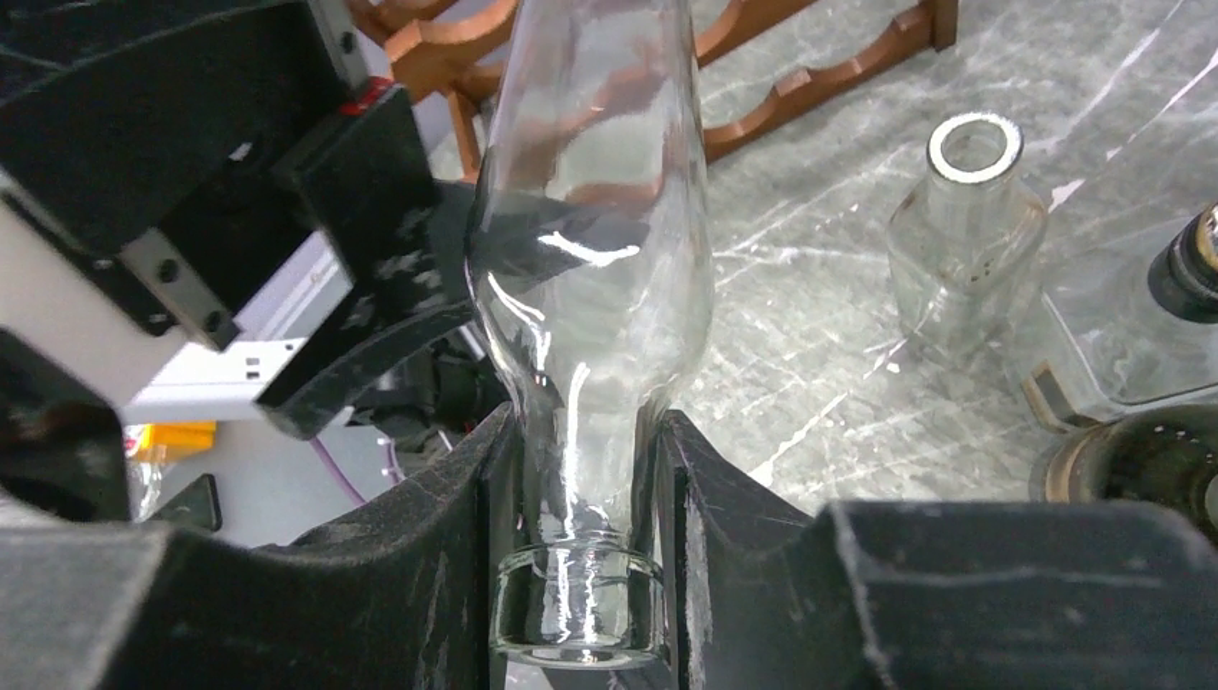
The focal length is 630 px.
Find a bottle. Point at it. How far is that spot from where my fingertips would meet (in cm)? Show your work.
Where the fingertips would meet: pixel (595, 420), depth ≈ 14.9 cm
Bottle: pixel (965, 226), depth ≈ 24.7 cm
Ahead = object depth - fingertip depth = 24.7 - 14.9 = 9.8 cm
Right of the fingertips ≈ 14.3 cm
Down from the fingertips ≈ -6.5 cm
Total distance = √(ahead² + right² + down²) = √(9.8² + 14.3² + (-6.5)²) = 18.5 cm
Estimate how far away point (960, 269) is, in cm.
26.7
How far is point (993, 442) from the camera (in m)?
0.413
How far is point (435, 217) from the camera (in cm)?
21.0
